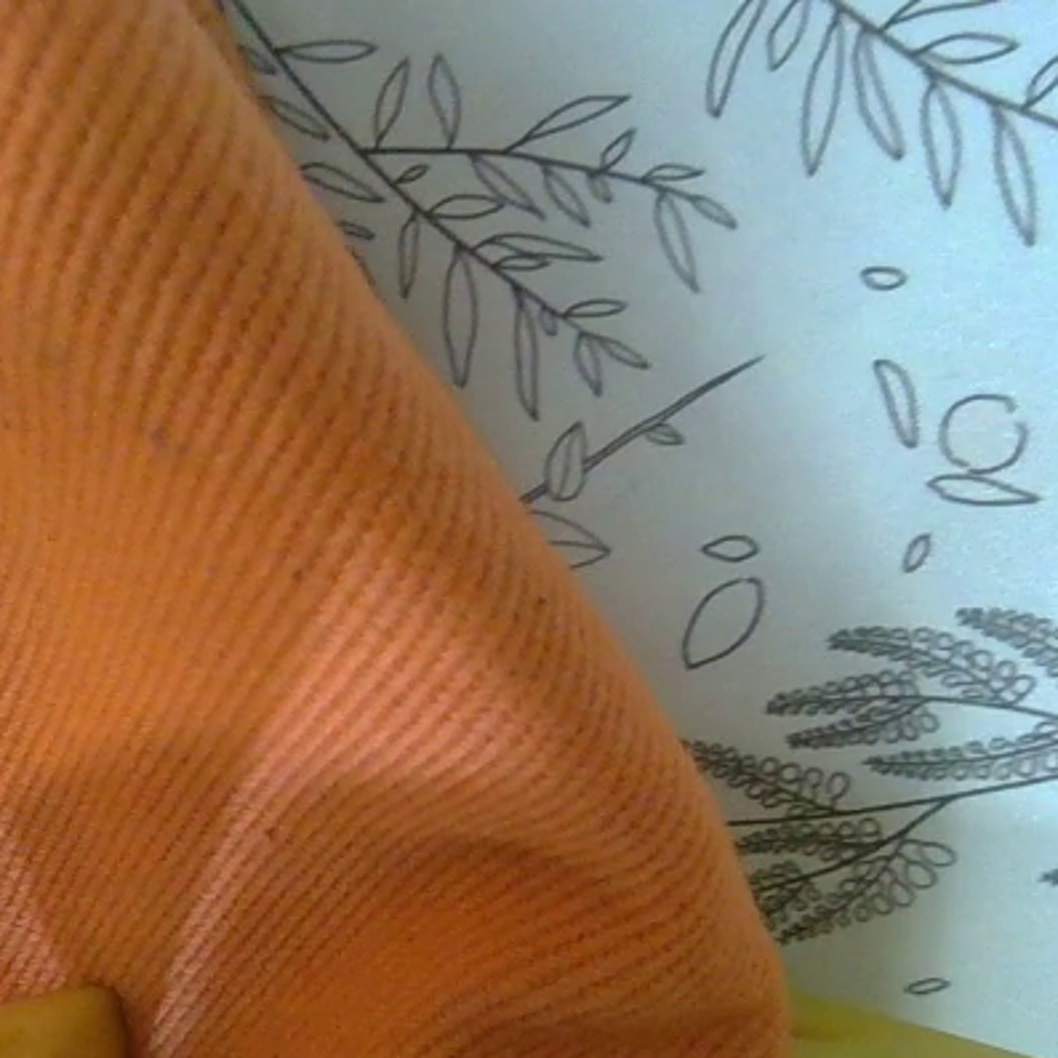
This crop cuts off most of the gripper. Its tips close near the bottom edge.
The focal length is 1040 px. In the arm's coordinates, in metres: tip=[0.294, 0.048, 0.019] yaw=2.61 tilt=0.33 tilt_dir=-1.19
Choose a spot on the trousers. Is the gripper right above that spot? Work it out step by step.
Trousers: pixel (57, 531)
Spot straight below the gripper: (396, 1035)
Gap right in the image ≈ -0.025 m
Gap up in the image ≈ 0.046 m
Image right, in the arm's axes = (cos(yaw), sin(yaw)) = (cos(2.61), sin(2.61)) = (-0.862, 0.507)
Image up, in the arm's axes = (-sin(yaw), cos(yaw)) = (-0.507, -0.862)
Move = gap right × image right + gap up × image up = -0.025 × (-0.862, 0.507) + 0.046 × (-0.507, -0.862) = (-0.002, -0.052) m
Goal = tip + move = (0.294, 0.048) + (-0.002, -0.052) = (0.292, -0.004) m
Distance to move = √((-0.002)² + (-0.052)²) = 0.052 m
Lined up (within 0.02 m)? 0.052 ≥ 0.02, so no
